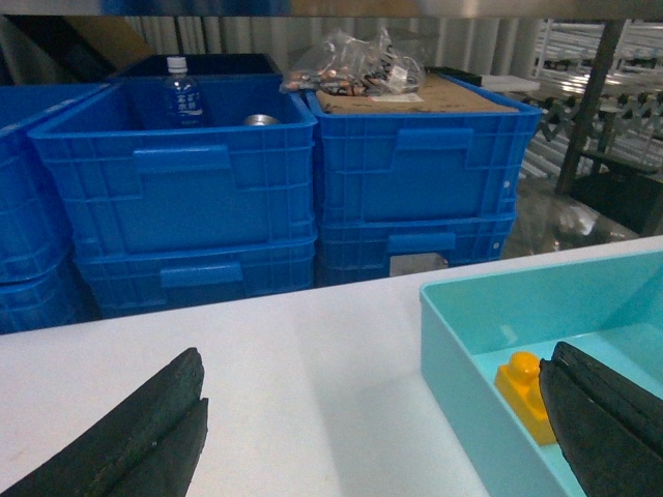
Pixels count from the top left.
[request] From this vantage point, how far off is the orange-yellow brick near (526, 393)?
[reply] approx. 0.344 m
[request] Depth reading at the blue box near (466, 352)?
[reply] approx. 0.309 m
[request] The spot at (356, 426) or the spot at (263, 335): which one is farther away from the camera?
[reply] the spot at (263, 335)
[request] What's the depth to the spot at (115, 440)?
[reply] approx. 0.069 m
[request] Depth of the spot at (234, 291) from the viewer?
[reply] approx. 0.590 m
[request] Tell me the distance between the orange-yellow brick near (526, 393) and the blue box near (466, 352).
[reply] approx. 0.082 m
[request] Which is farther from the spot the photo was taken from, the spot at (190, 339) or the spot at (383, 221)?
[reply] the spot at (383, 221)
